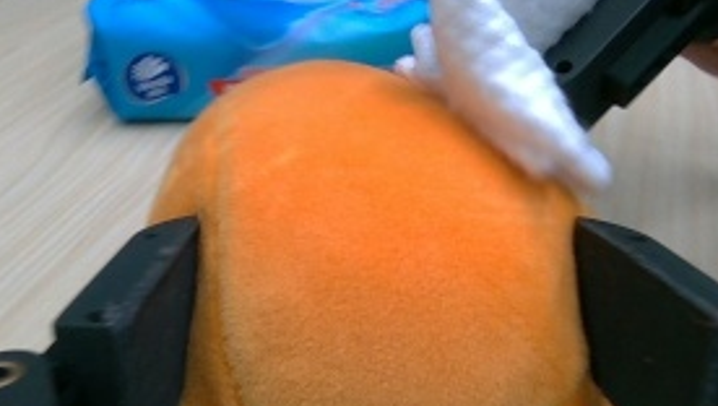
| relative depth point (x=612, y=167) wrt point (x=316, y=183) | 20.7 centimeters |
| the fuzzy orange fabric at (x=370, y=334)-point (x=19, y=35) closer to camera | the fuzzy orange fabric at (x=370, y=334) |
| point (x=256, y=141) depth estimate | 9.2 centimeters |
| camera range to point (x=464, y=357) | 7.7 centimeters |
| line length the fuzzy orange fabric at (x=370, y=334) to point (x=612, y=167) | 25.3 centimeters |
| estimated depth of point (x=128, y=311) | 6.4 centimeters |
